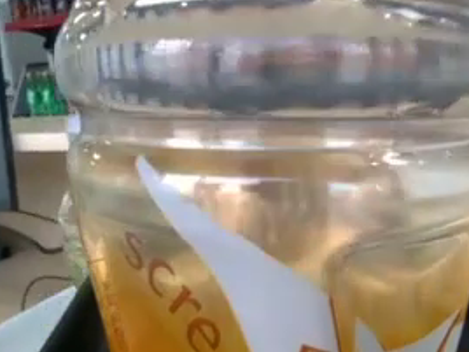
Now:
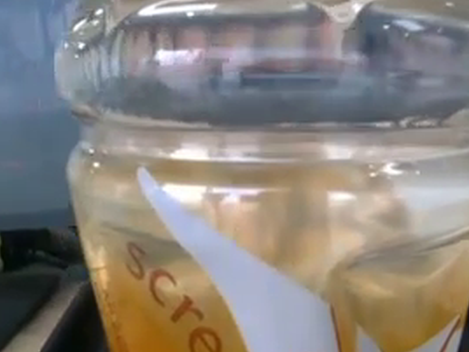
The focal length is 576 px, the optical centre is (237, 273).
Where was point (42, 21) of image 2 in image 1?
out of view
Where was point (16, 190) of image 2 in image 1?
out of view
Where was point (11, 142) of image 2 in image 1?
out of view
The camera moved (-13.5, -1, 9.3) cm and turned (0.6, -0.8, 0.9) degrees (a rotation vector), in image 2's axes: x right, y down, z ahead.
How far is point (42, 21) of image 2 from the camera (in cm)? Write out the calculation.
Match in image 1: out of view, so can't triangulate
Estimated depth ≈ 48.5 cm
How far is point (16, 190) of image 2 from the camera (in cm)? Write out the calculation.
Match in image 1: out of view, so can't triangulate
Estimated depth ≈ 51.4 cm
